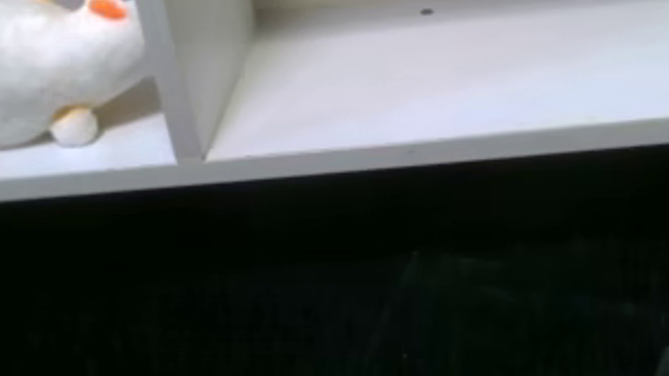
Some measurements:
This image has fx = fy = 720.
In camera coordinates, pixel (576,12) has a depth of 40.2 cm.
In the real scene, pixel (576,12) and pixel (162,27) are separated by 23.9 cm, point to point.
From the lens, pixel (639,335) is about 32.0 cm away.
